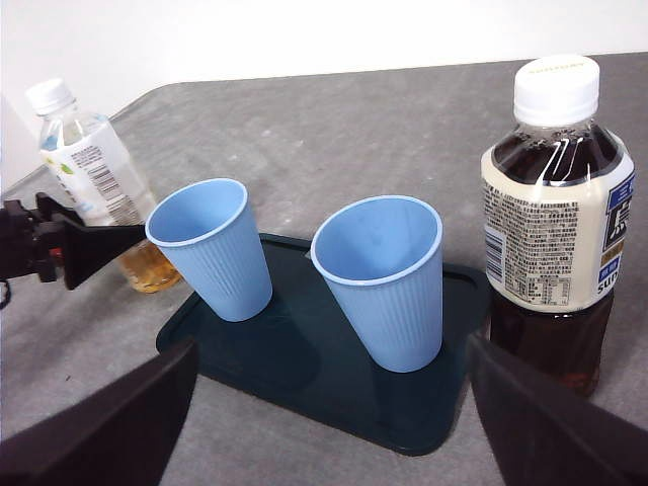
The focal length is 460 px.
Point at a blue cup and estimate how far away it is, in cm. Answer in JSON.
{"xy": [377, 250], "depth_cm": 33.4}
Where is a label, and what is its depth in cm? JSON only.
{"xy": [554, 238], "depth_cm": 19.7}
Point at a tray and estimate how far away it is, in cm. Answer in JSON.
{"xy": [298, 356], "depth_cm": 36.2}
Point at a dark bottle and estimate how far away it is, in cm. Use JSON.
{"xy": [559, 176], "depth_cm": 18.5}
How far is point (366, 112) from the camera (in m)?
0.656
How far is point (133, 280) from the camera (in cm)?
46.4
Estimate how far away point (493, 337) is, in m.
0.286
